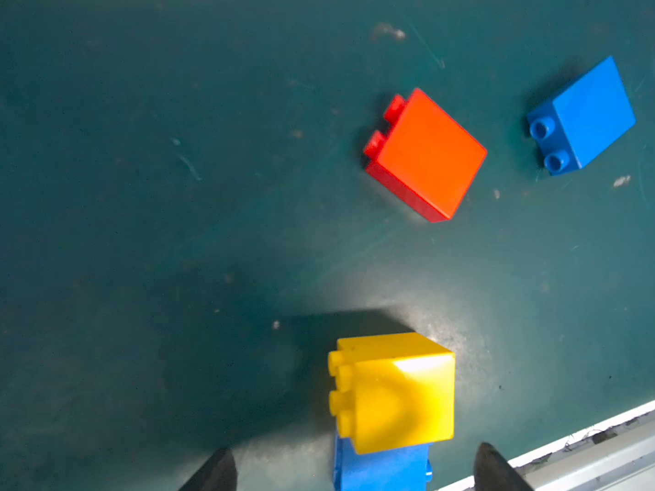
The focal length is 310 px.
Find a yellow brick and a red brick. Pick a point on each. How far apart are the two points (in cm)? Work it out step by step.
Yellow brick: at (395, 392), depth ≈ 10.8 cm
Red brick: at (424, 153), depth ≈ 12.1 cm
Offset across the image ≈ 8.4 cm
Depth offset = 12.1 - 10.8 = 1.3 cm
Distance = √(offset across the image² + depth offset²) = √(8.4² + 1.3²) = 8.5 cm
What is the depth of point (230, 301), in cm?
12.2
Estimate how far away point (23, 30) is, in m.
0.100
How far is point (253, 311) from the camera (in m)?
0.125
